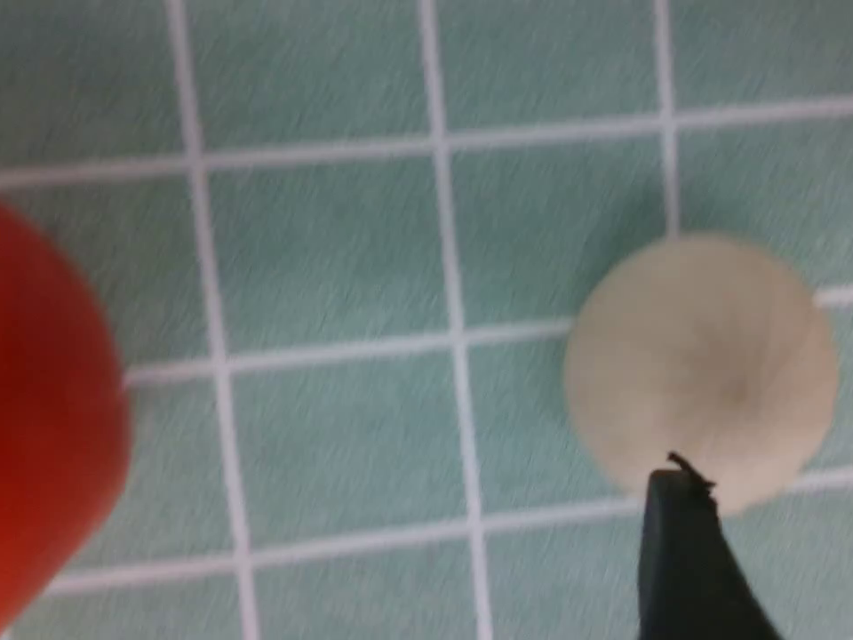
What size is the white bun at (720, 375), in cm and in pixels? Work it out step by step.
Real span ≈ 4.8 cm
Edge pixels: (570, 339), (832, 402)
Span in pixels = √((832 - 570)² + (402 - 339)²) = 269 px
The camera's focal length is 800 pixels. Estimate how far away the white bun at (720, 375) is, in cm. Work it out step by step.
Depth = focal length × real span / span in pixels = 800 × 4.8 / 269 = 14.3 cm
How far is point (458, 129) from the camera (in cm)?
16.4
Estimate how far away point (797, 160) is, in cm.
17.2
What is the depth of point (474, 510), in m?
0.170
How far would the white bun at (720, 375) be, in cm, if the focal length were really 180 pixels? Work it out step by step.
Depth = focal length × real span / span in pixels = 180 × 4.8 / 269 = 3.2 cm
